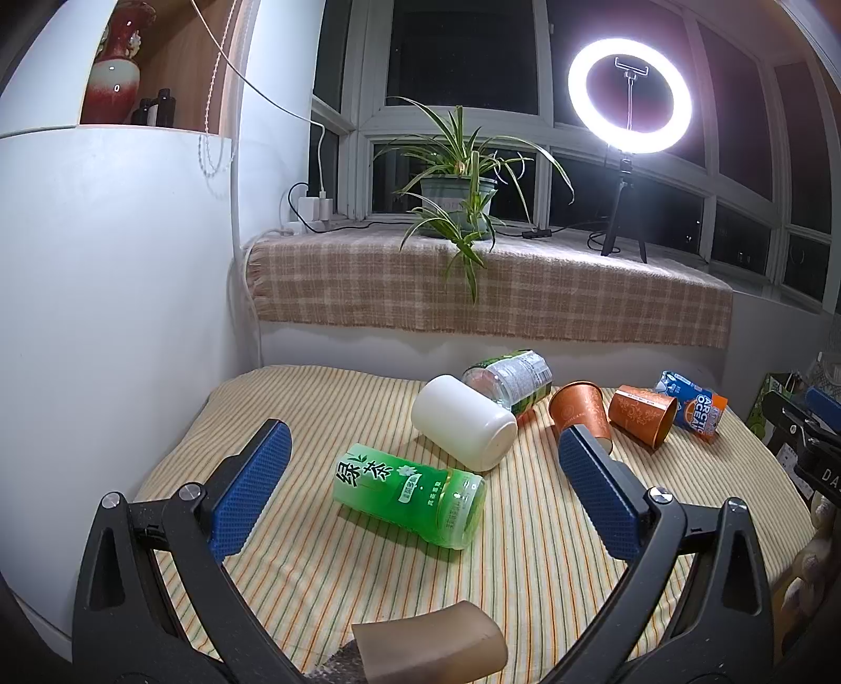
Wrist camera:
From the image, the width of the white cup is estimated at 0.067m.
Of the white cup and the green tea bottle seen at (439, 504), the lower depth value goes to the green tea bottle.
